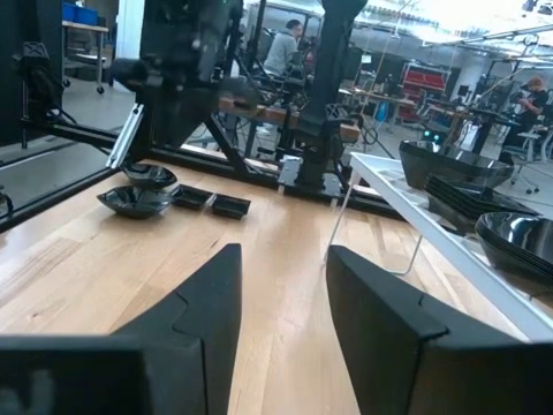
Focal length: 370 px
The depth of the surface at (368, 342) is 7.9cm.
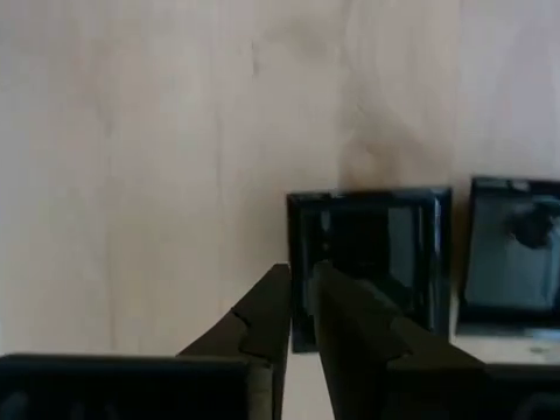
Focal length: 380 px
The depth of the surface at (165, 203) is 14.9cm.
